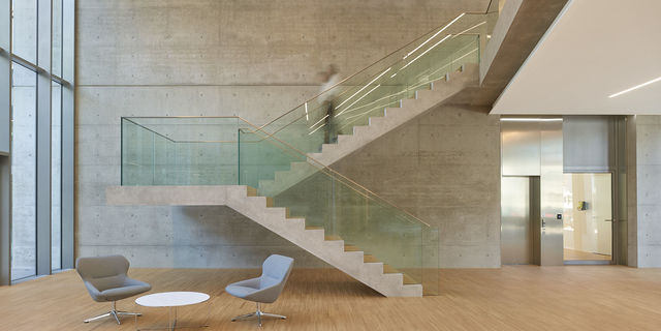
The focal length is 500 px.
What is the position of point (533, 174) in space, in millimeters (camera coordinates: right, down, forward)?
(4839, 209, 11867)

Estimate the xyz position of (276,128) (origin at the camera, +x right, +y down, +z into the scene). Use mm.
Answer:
(-1014, -685, 9305)

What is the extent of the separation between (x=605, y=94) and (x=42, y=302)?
10.3m

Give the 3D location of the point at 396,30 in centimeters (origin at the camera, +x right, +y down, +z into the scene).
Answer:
(157, -322, 1189)

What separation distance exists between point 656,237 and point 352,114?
789 centimetres

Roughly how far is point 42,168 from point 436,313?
865cm

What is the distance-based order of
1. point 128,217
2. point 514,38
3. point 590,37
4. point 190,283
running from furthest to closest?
point 128,217, point 190,283, point 514,38, point 590,37

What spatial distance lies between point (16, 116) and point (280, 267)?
7.02m

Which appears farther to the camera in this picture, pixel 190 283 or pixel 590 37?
pixel 190 283

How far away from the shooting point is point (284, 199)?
8.34 metres

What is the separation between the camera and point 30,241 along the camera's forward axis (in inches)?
416

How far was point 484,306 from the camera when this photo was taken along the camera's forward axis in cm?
754

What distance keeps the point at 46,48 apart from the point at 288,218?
23.2 feet

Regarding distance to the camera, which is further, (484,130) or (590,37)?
(484,130)

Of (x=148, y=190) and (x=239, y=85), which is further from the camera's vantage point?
(x=239, y=85)

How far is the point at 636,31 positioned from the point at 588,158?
22.2 ft

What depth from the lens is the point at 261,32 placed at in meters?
11.8

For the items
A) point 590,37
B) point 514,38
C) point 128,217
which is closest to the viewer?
point 590,37

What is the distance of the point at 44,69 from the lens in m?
10.8

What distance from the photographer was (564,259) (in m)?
11.9

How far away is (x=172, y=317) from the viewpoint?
6.69m

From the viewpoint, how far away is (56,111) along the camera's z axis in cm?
1146

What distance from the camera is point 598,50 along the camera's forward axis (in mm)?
6734
